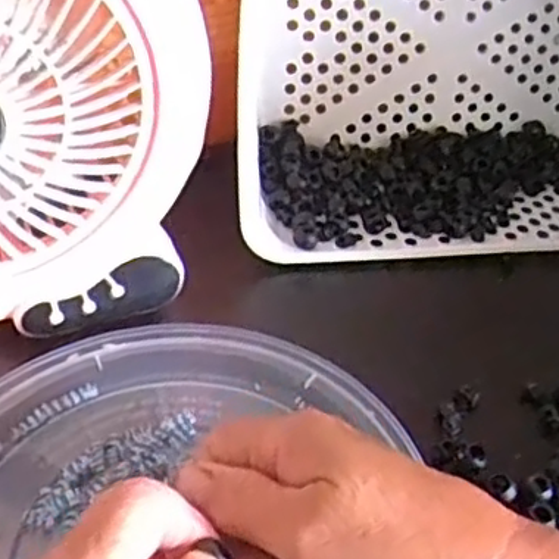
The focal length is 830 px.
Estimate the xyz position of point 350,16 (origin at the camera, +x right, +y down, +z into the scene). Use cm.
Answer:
(4.9, -18.0, 55.2)

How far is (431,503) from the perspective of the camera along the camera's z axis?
0.963ft

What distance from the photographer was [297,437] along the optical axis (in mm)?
315

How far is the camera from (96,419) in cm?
43.0

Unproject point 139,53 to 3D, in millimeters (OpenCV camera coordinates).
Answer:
(-68, -109, 397)

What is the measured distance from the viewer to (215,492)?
31.9cm

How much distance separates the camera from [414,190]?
0.568 metres

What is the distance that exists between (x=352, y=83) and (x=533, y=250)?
173 millimetres

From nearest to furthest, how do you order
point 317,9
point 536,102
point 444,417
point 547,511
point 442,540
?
1. point 442,540
2. point 547,511
3. point 444,417
4. point 317,9
5. point 536,102

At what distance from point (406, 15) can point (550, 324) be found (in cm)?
23.2

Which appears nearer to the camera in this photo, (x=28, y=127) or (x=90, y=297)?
(x=28, y=127)

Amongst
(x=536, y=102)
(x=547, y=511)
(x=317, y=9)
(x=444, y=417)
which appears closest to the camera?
(x=547, y=511)

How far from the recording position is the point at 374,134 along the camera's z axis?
0.600 meters

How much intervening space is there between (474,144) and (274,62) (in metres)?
0.164

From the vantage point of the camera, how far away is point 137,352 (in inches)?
17.68

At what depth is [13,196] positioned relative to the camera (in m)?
0.410

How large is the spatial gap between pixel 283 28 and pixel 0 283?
0.250m

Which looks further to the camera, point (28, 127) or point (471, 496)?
point (28, 127)

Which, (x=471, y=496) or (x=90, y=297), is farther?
(x=90, y=297)

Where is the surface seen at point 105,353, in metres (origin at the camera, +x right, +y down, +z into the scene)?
(-0.091, 0.038, 0.447)

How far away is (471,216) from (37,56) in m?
0.298

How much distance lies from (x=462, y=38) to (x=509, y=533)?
1.264 ft

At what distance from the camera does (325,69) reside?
568mm
